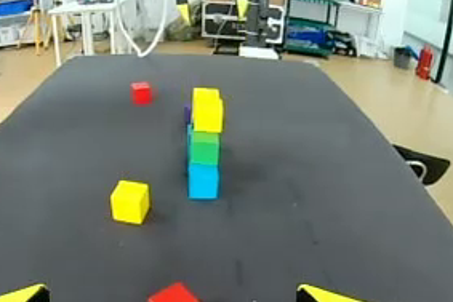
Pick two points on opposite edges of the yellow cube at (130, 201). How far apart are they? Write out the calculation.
Actual span ≈ 4.3 cm
Endpoints: (130, 181), (130, 222)
Apparent span = 222 − 181 = 41 px
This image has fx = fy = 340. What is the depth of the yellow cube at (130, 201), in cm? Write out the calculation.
Depth = focal length × actual span ÷ apparent span = 340 × 4.3 ÷ 41 = 35.7 cm
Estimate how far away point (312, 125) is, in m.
0.54
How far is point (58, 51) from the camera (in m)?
2.33
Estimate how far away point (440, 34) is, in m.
3.34
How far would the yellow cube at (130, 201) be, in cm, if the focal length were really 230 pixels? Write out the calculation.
Depth = focal length × actual span ÷ apparent span = 230 × 4.3 ÷ 41 = 24.1 cm
